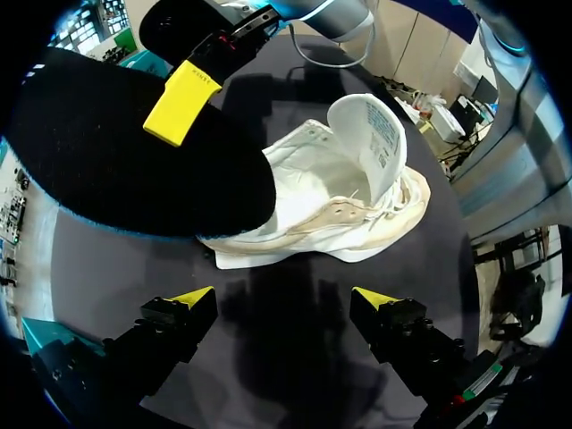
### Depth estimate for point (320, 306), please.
196 millimeters

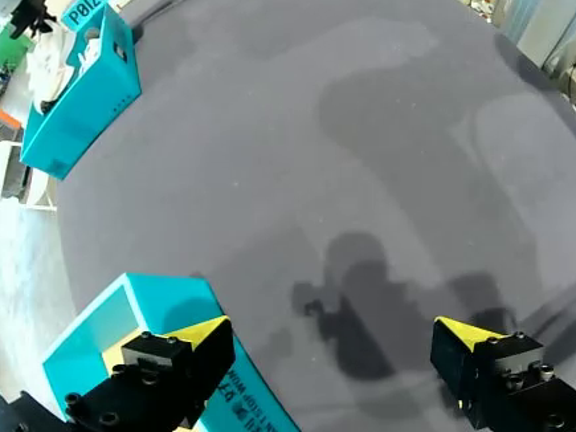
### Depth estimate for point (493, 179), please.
283 millimeters

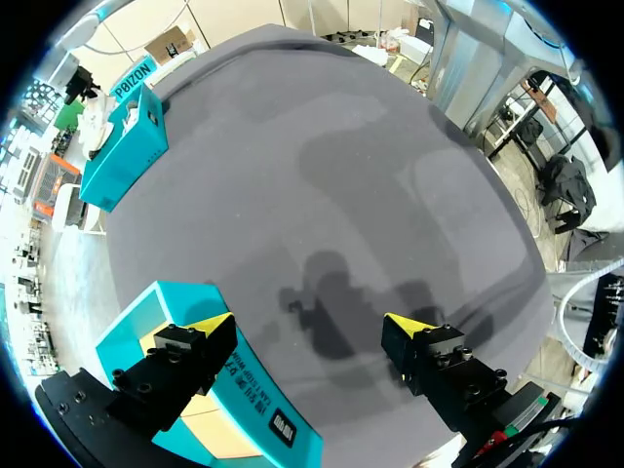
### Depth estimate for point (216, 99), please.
454 millimeters

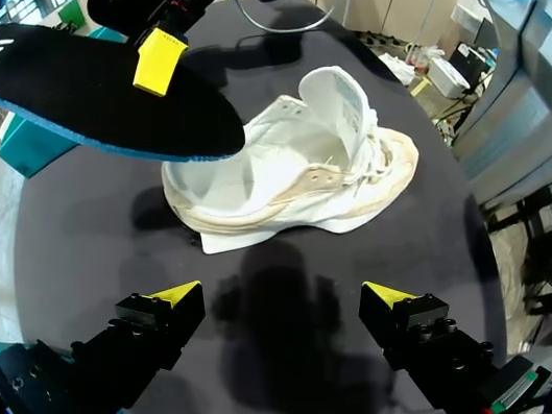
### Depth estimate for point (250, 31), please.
431 millimeters

